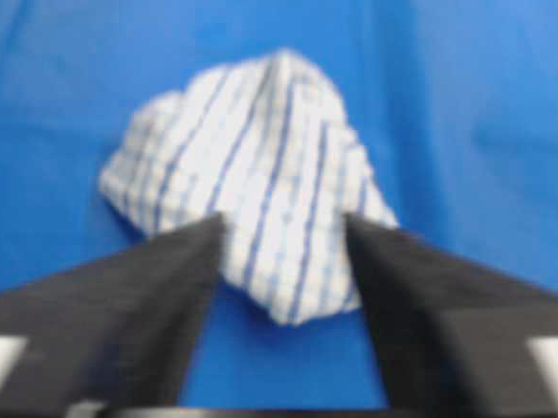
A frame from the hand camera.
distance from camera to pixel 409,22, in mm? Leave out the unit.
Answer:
495
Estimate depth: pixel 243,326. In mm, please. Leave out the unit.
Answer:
320
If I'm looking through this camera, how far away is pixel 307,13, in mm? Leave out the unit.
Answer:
495
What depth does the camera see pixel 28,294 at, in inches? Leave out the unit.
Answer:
3.9
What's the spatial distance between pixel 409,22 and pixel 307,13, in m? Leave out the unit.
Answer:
0.083
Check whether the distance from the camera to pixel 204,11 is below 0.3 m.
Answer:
No.
